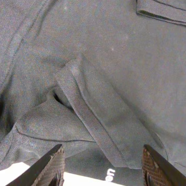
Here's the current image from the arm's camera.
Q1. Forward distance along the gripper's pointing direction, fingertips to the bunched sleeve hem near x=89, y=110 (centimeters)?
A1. The bunched sleeve hem near x=89, y=110: 8.4 cm.

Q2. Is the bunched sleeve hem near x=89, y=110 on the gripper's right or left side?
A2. Left, judging by the image.

